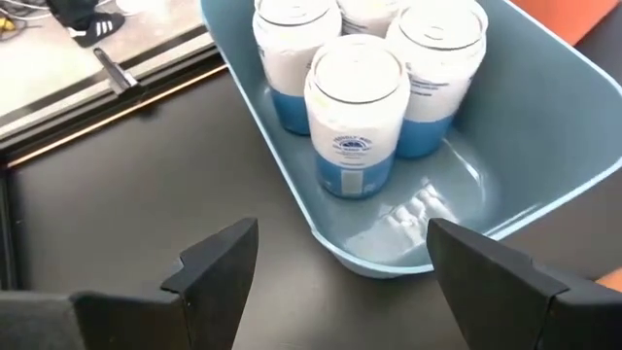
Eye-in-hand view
For the arm to point straight at the orange bin seen at (570, 16), its up/down shift in the gripper's own frame is 3.9 inches up.
The blue bin seen at (530, 150) is located 7.5 inches from the end effector's fingertips.
Relative to my fingers, the orange bin seen at (570, 16) is on my right.
